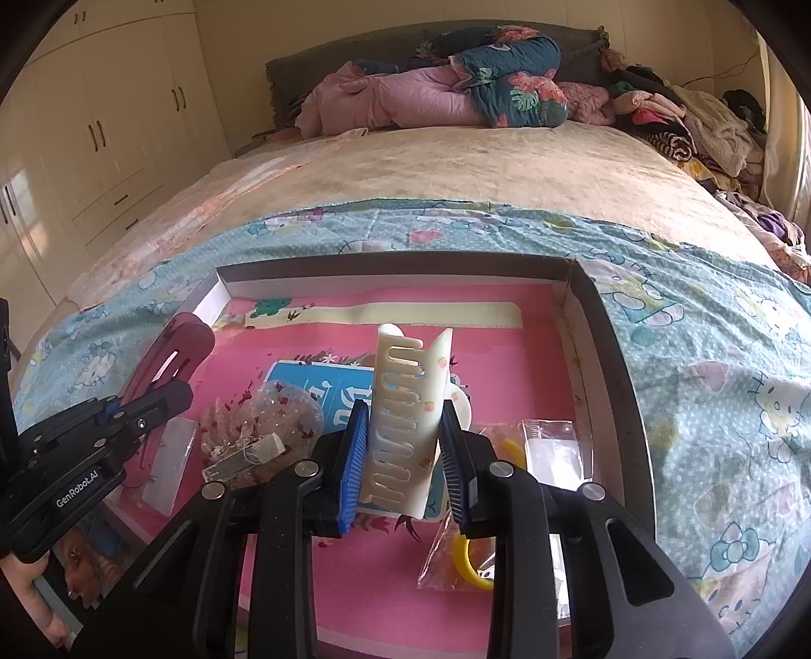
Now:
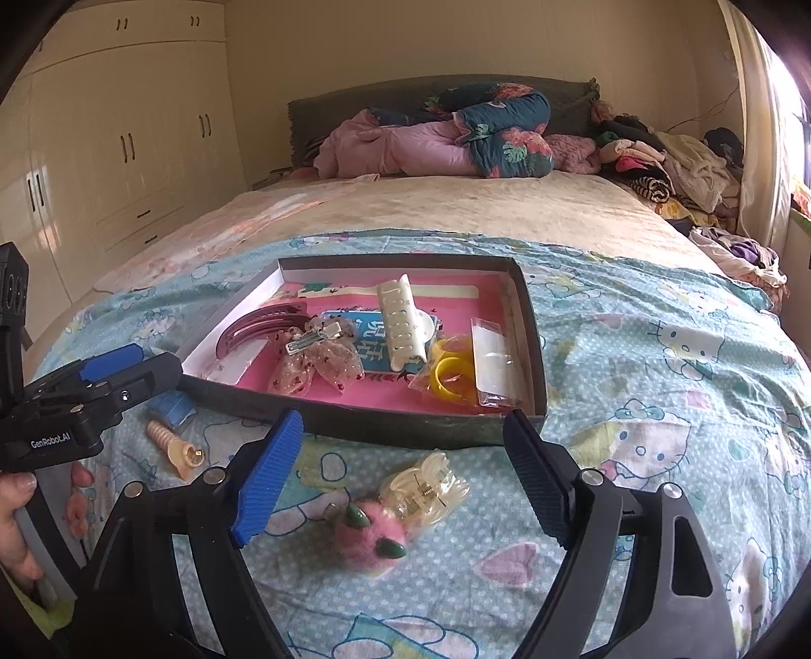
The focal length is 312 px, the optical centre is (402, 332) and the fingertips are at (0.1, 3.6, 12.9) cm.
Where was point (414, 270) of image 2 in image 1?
[419, 277]
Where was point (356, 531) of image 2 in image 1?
out of view
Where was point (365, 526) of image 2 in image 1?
out of view
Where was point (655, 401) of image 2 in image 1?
[751, 518]
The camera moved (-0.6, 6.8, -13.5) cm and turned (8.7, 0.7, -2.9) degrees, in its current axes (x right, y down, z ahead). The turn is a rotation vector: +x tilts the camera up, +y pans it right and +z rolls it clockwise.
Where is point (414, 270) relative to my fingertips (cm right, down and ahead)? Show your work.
Match in image 1: (419, 277)
Lens distortion: small
Without the rotation = (419, 277) rotated by (-8.7, -0.7, 2.9) degrees = (416, 326)
Shift in y = 326 − 270 = 56 px
Pixels from centre = 326 − 332 = -6 px
Depth = (focal length × move down − pixels from centre × move ahead) / shift = (312 × 6.8 − (-6) × (-13.5)) / 56 = (2121.6 − 81) / 56 = 2040.6 / 56 = 36.4 cm
Right of the camera = (x − centre x) × depth / focal length = (414 − 402) × 36.4 / 312 = 1.4 cm
Down from the camera = (y − centre y) × depth / focal length = (270 − 332) × 36.4 / 312 = -7.2 cm
Offset = (right, down, depth) − fingertips = (1.4, -7.2, 36.4) − (0.1, 3.6, 12.9) = (1.3, -10.8, 23.5) cm
Between the fingers? no
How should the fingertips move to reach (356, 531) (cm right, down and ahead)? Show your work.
Match in image 1: out of view, so can't triangulate
Depth by eye ≈ 12.3 cm
Right of the camera ≈ -2.1 cm
Down from the camera ≈ 9.3 cm
Offset = (right, down, depth) − fingertips = (-2.1, 9.3, 12.3) − (0.1, 3.6, 12.9) = (-2.2, 5.7, -0.6) cm
Between the fingers? no
